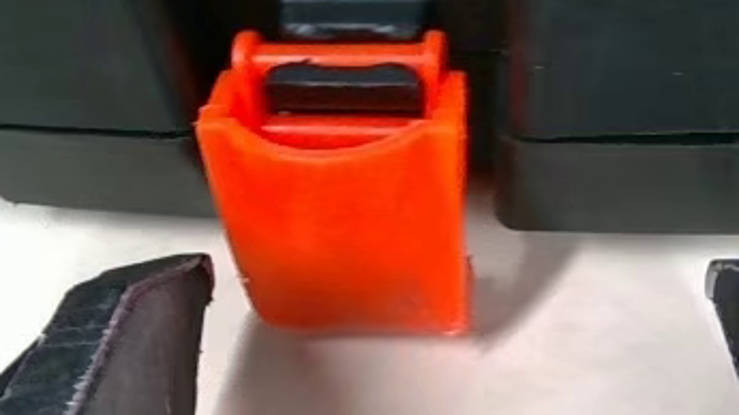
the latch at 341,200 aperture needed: 3 cm.
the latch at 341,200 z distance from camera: 9 cm.
